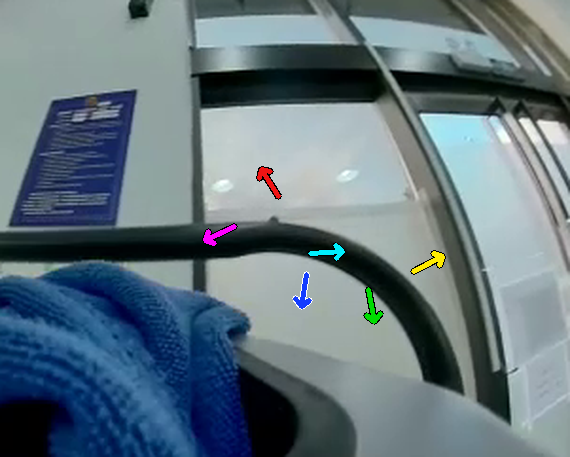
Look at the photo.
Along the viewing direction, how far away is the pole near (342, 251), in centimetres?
18.4 cm
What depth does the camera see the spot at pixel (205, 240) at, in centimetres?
17.3 cm
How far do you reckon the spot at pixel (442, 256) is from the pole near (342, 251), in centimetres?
107.1 cm
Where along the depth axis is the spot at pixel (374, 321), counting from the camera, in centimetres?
94.9 cm
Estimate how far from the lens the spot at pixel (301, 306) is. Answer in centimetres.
91.7 cm
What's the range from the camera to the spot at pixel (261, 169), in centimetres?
111.2 cm
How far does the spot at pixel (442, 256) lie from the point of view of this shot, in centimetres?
109.5 cm
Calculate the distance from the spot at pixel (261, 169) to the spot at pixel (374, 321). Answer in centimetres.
66.0 cm
